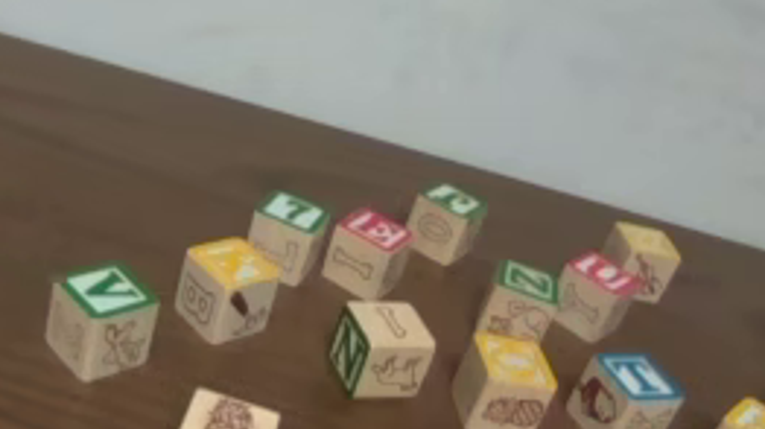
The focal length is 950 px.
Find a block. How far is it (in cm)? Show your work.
Location: (100, 304)
Endpoints: (47, 339), (155, 303)
Apparent size = √((155 − 47)² + (339 − 303)²) = 114 px
Physical size ≈ 4.6 cm
Distance from the camera = focal length × physical size / apparent size = 950 × 4.6 / 114 = 38.3 cm
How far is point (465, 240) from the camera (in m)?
0.500
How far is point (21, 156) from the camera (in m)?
0.493
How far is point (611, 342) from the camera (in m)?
0.476
